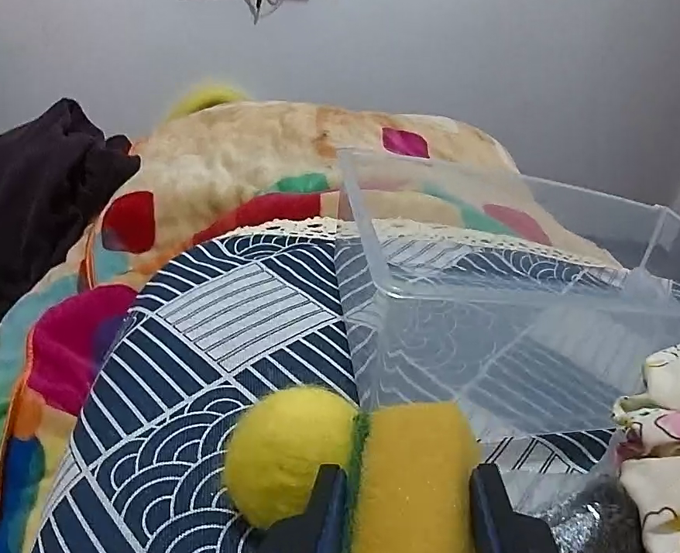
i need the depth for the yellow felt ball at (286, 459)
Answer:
12.2 cm.
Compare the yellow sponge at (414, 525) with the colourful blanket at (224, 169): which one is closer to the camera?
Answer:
The yellow sponge.
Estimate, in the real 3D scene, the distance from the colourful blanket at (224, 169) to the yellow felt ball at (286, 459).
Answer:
59.5 cm.
